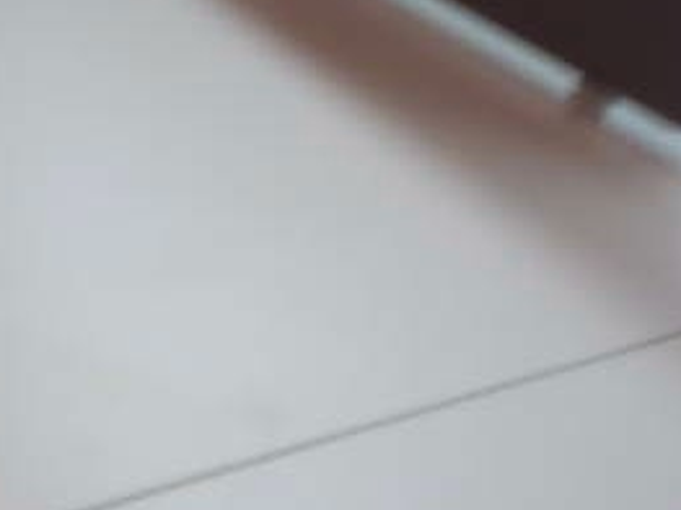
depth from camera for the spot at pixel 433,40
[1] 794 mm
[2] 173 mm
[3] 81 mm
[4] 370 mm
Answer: [1] 794 mm
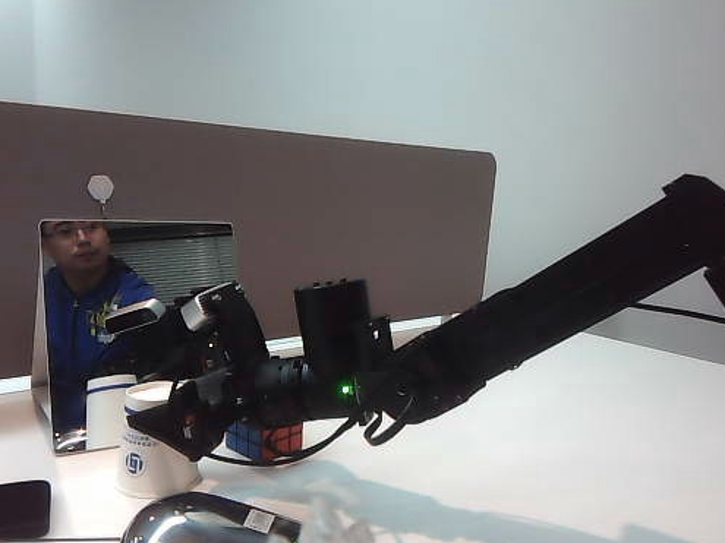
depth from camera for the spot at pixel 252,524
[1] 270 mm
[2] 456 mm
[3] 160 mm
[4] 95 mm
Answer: [2] 456 mm
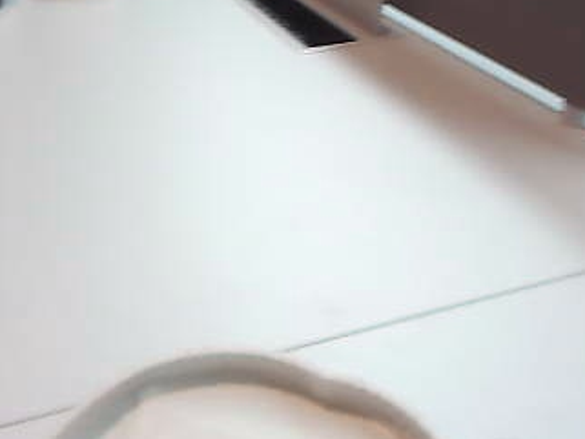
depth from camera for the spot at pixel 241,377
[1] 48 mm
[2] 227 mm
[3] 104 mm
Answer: [3] 104 mm
